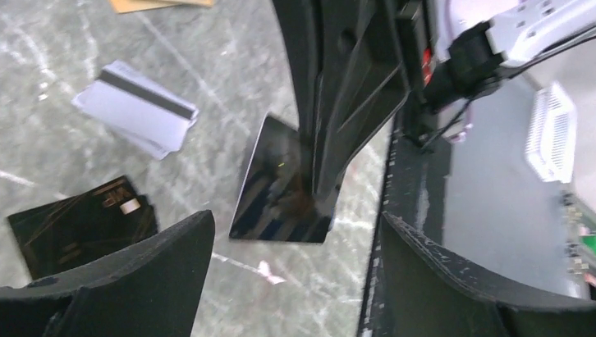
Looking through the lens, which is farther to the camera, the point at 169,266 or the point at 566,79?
the point at 566,79

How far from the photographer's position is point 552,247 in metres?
0.675

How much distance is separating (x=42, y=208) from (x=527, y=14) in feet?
1.743

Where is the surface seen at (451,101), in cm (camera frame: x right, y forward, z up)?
(23.6, 53.6, 10.3)

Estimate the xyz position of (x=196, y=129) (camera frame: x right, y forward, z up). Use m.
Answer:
(-0.100, 0.358, 0.039)

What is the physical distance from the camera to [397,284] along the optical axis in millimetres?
118

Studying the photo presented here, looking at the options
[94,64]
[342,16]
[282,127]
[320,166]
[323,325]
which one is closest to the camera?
[342,16]

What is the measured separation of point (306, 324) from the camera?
1.166 ft

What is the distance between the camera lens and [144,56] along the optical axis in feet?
1.157

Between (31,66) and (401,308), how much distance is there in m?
0.340

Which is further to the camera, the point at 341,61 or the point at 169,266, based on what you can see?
the point at 341,61

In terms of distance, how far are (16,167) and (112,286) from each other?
0.862 feet

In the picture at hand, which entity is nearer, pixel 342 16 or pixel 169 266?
pixel 169 266

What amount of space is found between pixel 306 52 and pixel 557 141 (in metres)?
0.819

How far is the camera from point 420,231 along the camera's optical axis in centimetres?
47.6

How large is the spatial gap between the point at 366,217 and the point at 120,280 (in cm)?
38.5

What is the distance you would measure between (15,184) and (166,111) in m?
0.131

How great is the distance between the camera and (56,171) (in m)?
0.285

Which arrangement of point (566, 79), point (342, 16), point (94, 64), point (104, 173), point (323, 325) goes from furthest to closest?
point (566, 79), point (323, 325), point (94, 64), point (104, 173), point (342, 16)

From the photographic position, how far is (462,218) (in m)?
0.542

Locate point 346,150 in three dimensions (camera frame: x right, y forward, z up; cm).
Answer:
(2.6, 18.8, 0.9)

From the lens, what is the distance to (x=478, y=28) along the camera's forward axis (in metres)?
0.465

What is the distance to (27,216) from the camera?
264 mm
